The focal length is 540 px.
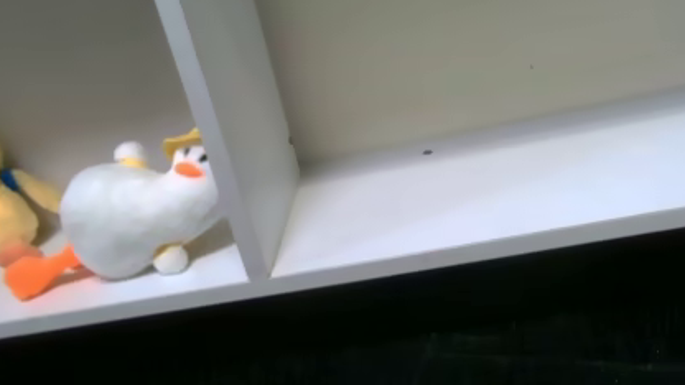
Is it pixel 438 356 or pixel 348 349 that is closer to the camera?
pixel 438 356

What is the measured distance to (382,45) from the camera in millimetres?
457

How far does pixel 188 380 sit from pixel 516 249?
9.75 inches

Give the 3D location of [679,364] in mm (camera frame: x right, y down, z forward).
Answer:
(194, 99, 304)

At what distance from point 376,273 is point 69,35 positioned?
30.8cm

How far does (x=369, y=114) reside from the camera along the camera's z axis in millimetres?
482

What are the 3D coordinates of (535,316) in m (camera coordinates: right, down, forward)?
(0.132, 0.085, 0.363)

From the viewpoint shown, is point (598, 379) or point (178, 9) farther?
point (598, 379)

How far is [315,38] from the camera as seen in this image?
0.454m

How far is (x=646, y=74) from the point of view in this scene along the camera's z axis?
0.468 meters

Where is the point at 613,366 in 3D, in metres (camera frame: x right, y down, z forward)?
(0.160, 0.103, 0.312)

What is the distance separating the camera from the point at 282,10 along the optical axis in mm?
445

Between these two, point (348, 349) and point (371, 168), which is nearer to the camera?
point (348, 349)

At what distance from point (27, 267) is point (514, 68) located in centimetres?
40.7

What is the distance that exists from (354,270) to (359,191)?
0.108 meters

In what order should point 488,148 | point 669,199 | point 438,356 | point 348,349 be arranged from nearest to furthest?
point 669,199, point 438,356, point 348,349, point 488,148

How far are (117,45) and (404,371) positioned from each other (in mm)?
327

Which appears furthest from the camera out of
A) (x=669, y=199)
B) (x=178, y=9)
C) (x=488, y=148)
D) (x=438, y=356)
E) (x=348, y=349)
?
(x=488, y=148)

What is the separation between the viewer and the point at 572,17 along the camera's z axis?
45.0 cm

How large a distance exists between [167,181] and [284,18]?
0.182m

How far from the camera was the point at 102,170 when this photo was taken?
0.349 meters

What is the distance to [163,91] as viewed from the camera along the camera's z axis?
44.1 centimetres

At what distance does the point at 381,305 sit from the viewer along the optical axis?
0.411 meters
